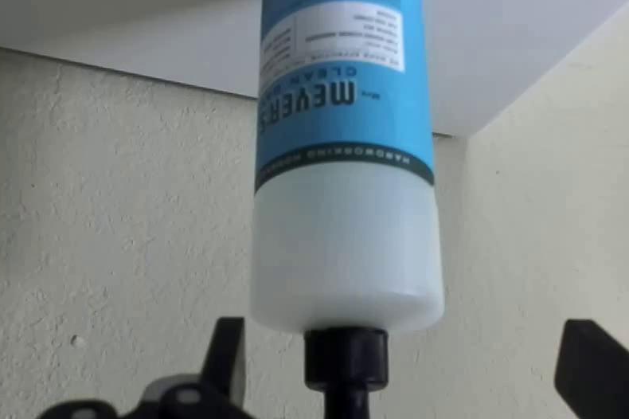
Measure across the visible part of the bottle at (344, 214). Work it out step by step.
Real size ≈ 5.9 cm
Edges: (253, 214), (436, 214)
Size in pixels = 436 − 253 = 183 px
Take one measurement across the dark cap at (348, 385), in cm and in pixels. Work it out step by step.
Real size ≈ 2.4 cm
Edges: (307, 385), (384, 385)
Size in pixels = 384 − 307 = 77 px
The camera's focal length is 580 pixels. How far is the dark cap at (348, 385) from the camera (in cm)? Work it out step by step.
Depth = focal length × real size ÷ size in pixels = 580 × 2.4 ÷ 77 = 18.1 cm
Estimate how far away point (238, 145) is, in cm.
37.4
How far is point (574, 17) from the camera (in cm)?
30.0
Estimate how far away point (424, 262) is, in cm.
17.7
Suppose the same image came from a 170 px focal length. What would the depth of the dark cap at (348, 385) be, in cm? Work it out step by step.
Depth = focal length × real size ÷ size in pixels = 170 × 2.4 ÷ 77 = 5.3 cm
